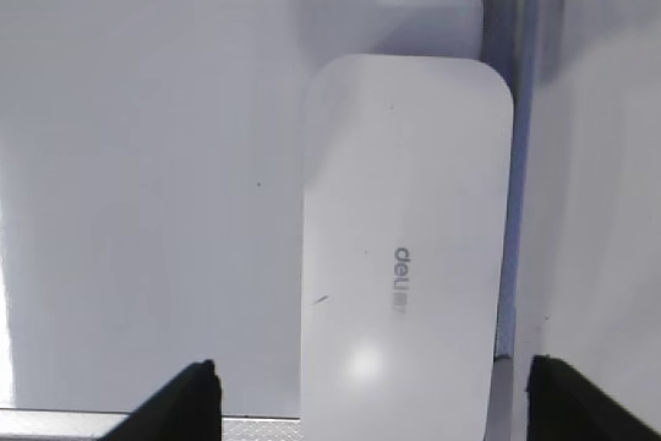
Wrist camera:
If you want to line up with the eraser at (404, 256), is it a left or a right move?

right

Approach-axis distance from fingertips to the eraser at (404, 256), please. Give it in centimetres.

6.5

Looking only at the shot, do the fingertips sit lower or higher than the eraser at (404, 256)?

lower

